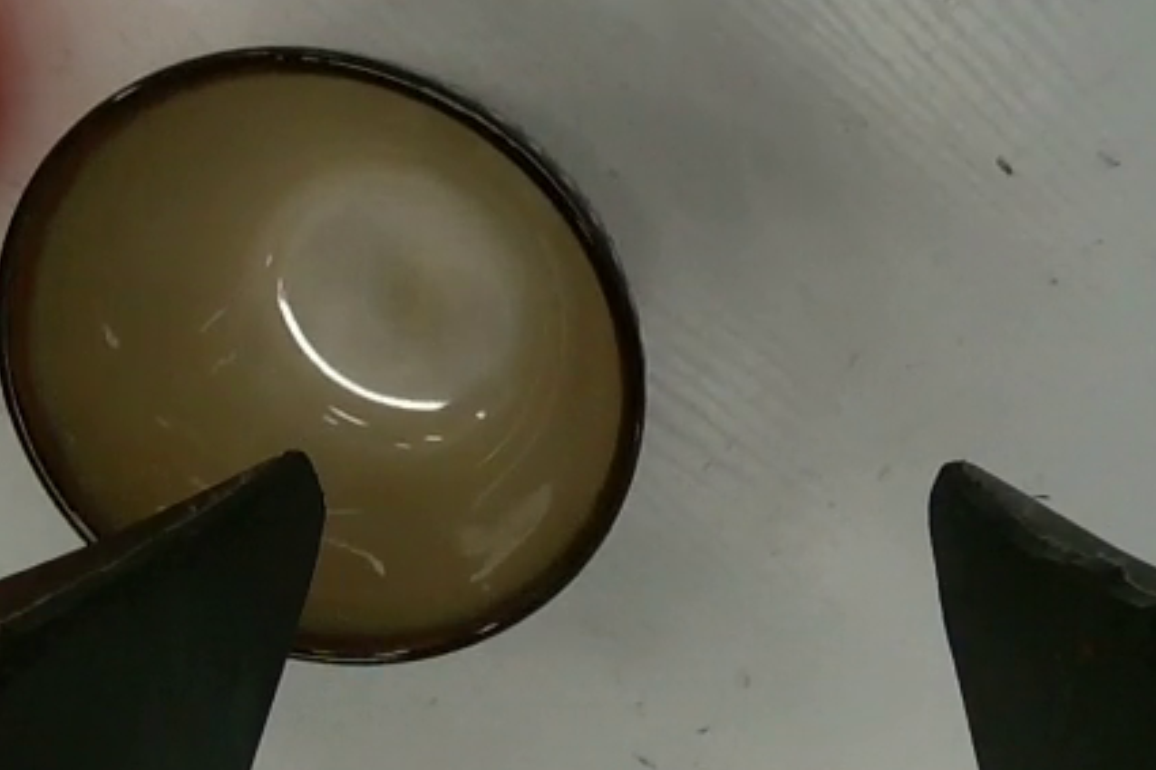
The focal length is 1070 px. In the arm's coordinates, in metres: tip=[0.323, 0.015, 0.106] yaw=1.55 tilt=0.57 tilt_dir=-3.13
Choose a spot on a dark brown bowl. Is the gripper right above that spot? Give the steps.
Dark brown bowl: at (107, 121)
Where the gripper would land: (635, 406)
Error right in the picture: about -0.083 m
Error up in the picture: about 0.046 m
Picture right, in the arm's axes = (cos(yaw), sin(yaw)) = (cos(1.55), sin(1.55)) = (0.021, 1.000)
Picture up, in the arm's axes = (-sin(yaw), cos(yaw)) = (-1.000, 0.021)
Move = error right * picture right + error up * picture up = -0.083 * (0.021, 1.000) + 0.046 * (-1.000, 0.021) = (-0.048, -0.082) m
Goal = tip + move = (0.323, 0.015) + (-0.048, -0.082) = (0.275, -0.067) m
Length of the move = sqrt((-0.048)^2 + (-0.082)^2) = 0.095 m
Lined up (within 0.02 m)? 0.095 >= 0.02, so no
